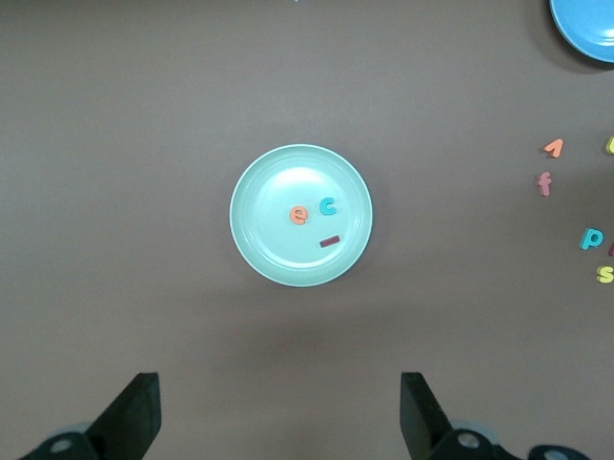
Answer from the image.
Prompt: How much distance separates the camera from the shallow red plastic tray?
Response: Can't see any shallow red plastic tray.

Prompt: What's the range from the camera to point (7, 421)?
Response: ~61.9 centimetres.

